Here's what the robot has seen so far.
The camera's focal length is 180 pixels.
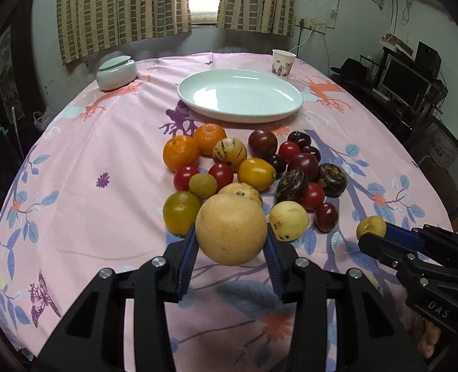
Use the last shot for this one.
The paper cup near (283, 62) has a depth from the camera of 420 millimeters.
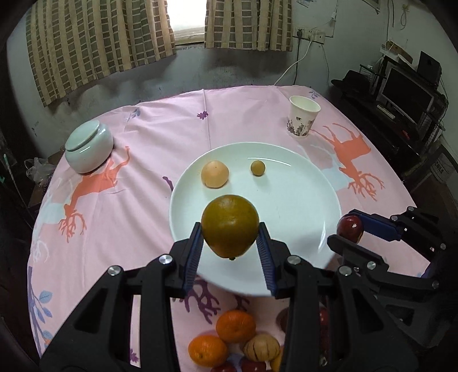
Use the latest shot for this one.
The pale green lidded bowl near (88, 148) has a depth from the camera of 289 millimeters.
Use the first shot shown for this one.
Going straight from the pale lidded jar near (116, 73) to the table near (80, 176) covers 365 millimeters.
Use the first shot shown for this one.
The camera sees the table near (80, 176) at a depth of 212 millimeters.
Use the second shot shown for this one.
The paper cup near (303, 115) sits 323 millimeters from the camera.
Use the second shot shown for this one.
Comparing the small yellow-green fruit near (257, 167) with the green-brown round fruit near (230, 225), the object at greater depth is the small yellow-green fruit.
